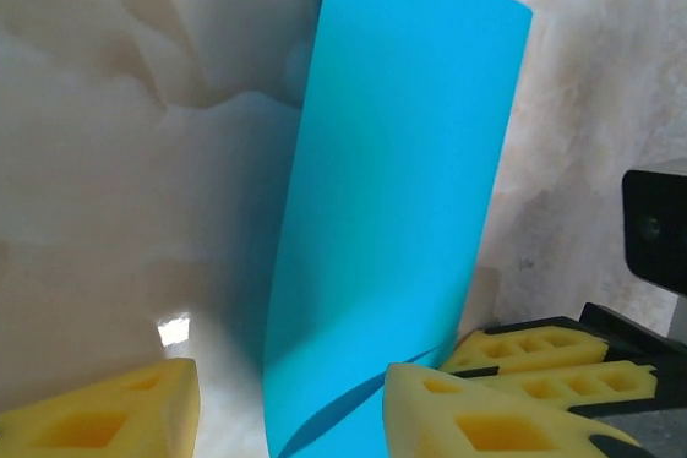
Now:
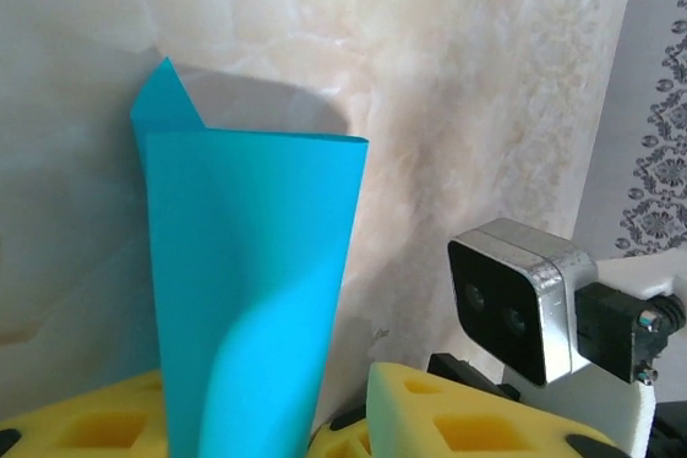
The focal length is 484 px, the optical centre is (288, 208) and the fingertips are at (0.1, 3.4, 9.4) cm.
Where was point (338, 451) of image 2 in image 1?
[493, 347]
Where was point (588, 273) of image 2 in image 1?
out of view
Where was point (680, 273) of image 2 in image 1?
out of view
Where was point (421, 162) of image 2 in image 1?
[580, 100]
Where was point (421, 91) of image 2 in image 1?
[587, 31]
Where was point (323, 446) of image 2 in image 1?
[478, 342]
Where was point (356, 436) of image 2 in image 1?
[512, 340]
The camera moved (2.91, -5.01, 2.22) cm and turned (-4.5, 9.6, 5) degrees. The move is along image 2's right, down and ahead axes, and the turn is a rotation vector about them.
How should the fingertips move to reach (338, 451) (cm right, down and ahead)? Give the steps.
Match in image 1: (493, 347)
Lens distortion: small
With the camera's turn undone = (493, 347) rotated by (4.5, -9.6, -5) degrees = (409, 287)
Disparity in y = 287 - 451 = -164 px
Pixels from centre = 287 - 208 = 79 px
Depth = (focal length · move down - pixels from centre · move ahead) / disparity = (484 · (-5.01) - 79 · 2.22) / (-164) = (-2424.84 - 175.38) / (-164) = -2600.22 / (-164) = 15.9 cm
Right of the camera = (x - centre x) · depth / focal length = (338 - 288) · 15.9 / 484 = 1.6 cm
Down from the camera = (y - centre y) · depth / focal length = (451 - 208) · 15.9 / 484 = 8.0 cm
Offset = (right, down, depth) - fingertips = (1.6, 8.0, 15.9) - (0.1, 3.4, 9.4) = (1.5, 4.6, 6.5) cm
Between the fingers? no
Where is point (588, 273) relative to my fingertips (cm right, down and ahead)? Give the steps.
Match in image 1: out of view, so can't triangulate
Estimated depth ≈ 13.6 cm
Right of the camera ≈ 8.6 cm
Down from the camera ≈ 1.9 cm
Offset = (right, down, depth) - fingertips = (8.6, 1.9, 13.6) - (0.1, 3.4, 9.4) = (8.5, -1.5, 4.2) cm
Between the fingers? no
